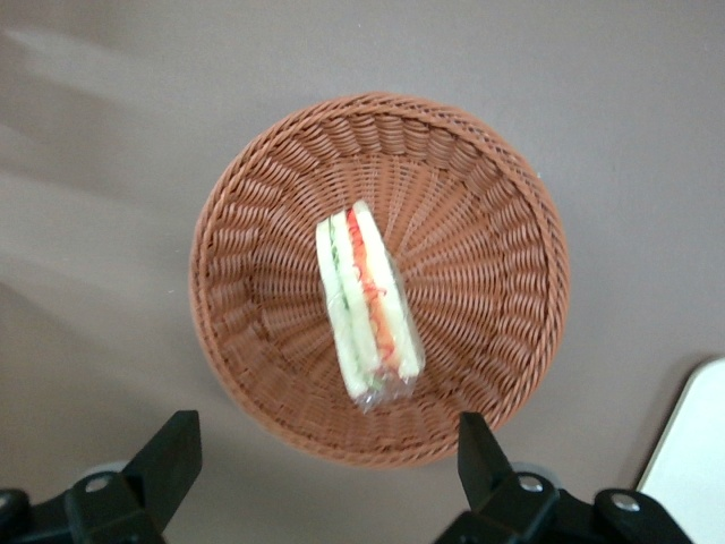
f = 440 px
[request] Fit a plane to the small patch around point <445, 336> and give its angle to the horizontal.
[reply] 3 degrees.
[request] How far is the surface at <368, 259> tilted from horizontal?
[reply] 38 degrees.
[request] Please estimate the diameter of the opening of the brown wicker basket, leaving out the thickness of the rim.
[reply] 27.3 centimeters.
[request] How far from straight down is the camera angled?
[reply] 9 degrees.
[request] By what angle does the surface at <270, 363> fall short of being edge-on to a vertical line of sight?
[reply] 35 degrees.
